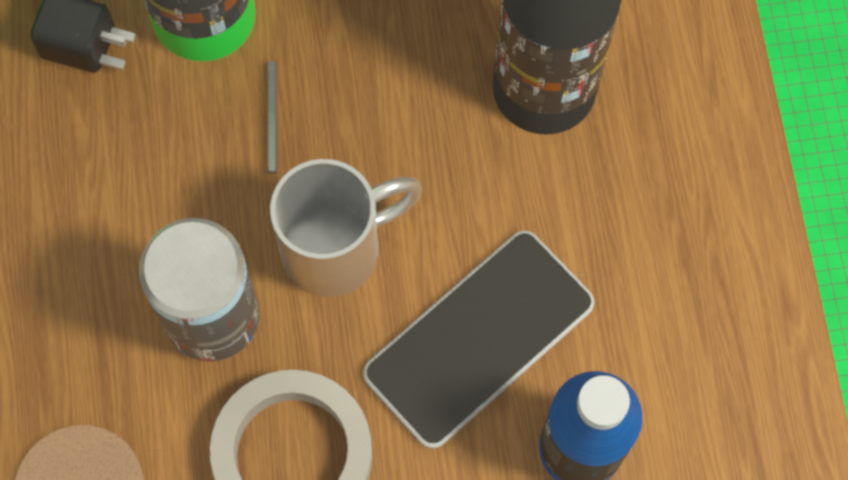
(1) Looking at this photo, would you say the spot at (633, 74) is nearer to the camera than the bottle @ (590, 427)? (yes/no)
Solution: No.
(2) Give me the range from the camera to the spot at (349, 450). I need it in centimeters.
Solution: Roughly 113.8 centimetres.
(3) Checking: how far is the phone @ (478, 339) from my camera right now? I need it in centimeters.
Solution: 117.8 centimetres from the camera.
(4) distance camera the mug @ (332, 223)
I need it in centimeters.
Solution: Roughly 120.7 centimetres from the viewpoint.
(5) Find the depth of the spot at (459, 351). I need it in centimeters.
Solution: Around 117.5 centimetres.
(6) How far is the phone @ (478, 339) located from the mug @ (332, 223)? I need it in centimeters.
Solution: Estimated: 13.3 centimetres.
